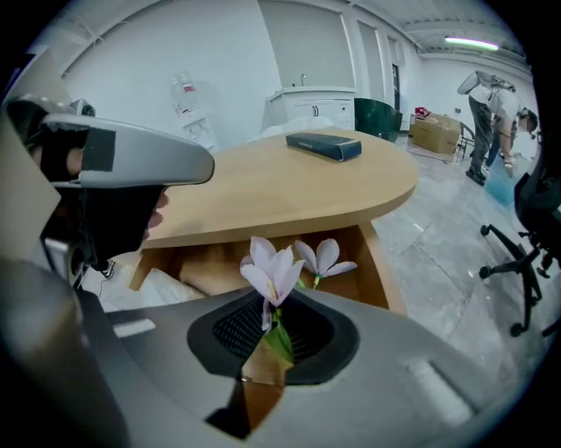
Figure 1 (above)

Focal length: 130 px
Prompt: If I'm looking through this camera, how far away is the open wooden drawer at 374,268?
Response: About 0.099 m from the camera.

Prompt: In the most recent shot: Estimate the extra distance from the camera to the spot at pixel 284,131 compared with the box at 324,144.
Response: 0.842 m, approximately.

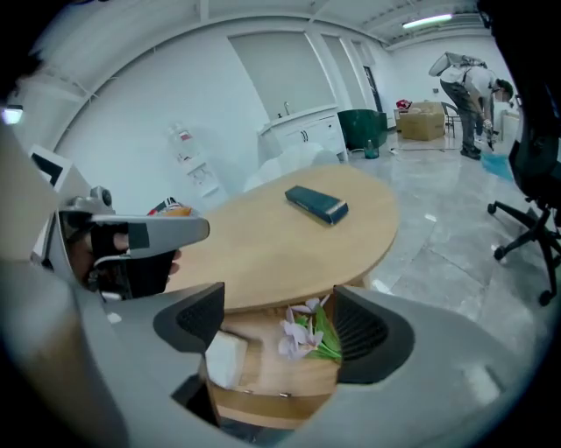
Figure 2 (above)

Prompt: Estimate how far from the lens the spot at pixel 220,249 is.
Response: The spot at pixel 220,249 sits about 0.283 m away.

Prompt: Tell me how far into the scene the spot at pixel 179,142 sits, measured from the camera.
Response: Close to 1.057 m.

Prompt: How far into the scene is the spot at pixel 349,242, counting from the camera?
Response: That's 0.167 m.

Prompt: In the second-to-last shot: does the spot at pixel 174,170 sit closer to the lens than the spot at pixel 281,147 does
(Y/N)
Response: Y

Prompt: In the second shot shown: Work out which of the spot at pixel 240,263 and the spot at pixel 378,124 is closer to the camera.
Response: The spot at pixel 240,263, by the look of it.

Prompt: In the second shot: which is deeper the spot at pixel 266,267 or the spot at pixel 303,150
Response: The spot at pixel 303,150 sits farther back.

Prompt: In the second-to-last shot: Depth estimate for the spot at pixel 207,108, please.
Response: Looks like 1.110 m.

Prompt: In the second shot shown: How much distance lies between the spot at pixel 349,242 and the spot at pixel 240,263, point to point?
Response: They're about 0.178 m apart.

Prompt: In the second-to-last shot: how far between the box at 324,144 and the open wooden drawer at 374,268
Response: Close to 0.165 m.

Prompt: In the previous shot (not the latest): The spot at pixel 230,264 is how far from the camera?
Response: Around 0.197 m.

